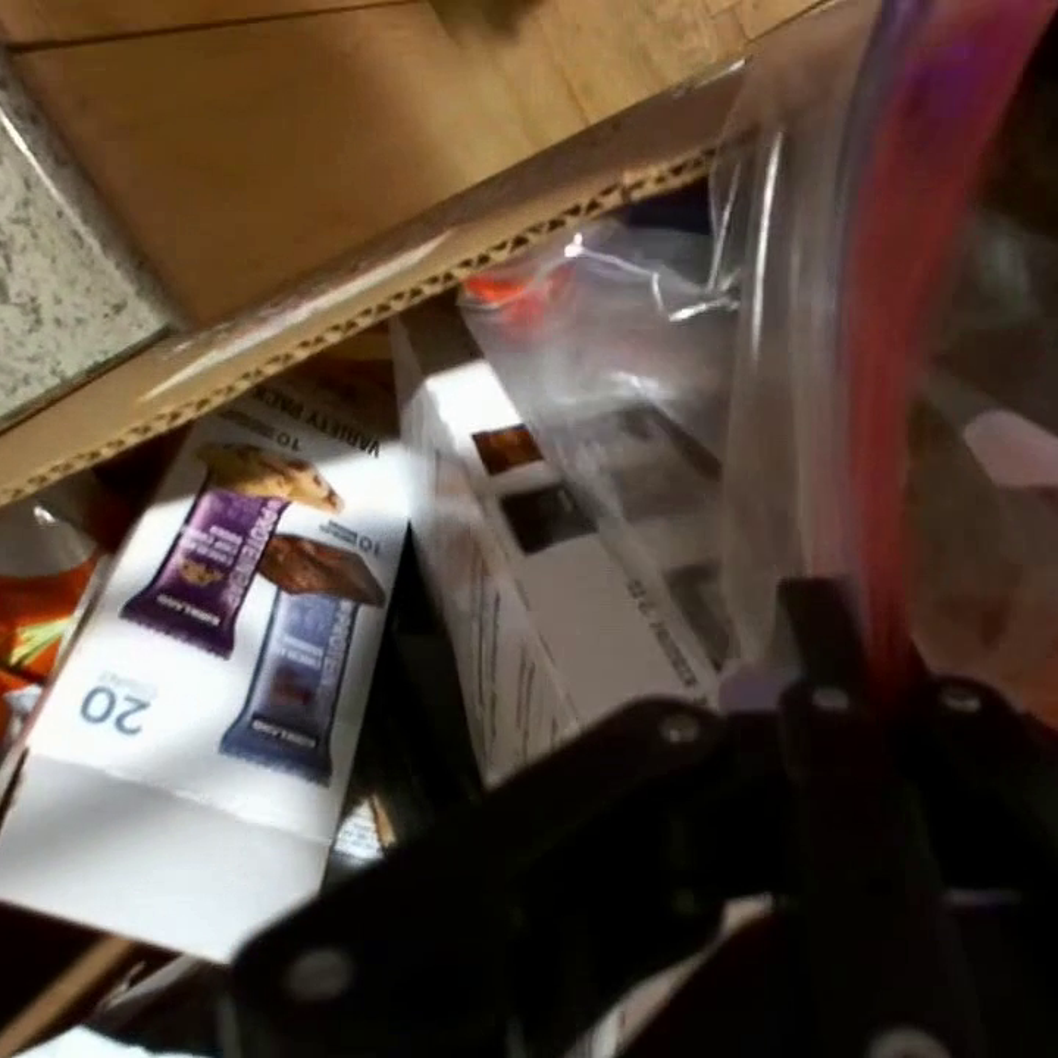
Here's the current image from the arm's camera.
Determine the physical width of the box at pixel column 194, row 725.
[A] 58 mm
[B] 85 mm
B
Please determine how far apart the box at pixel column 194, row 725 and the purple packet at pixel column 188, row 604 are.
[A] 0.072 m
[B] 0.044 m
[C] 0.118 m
B
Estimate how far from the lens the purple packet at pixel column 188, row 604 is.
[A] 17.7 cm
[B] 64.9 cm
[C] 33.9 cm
C
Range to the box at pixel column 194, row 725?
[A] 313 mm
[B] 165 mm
A
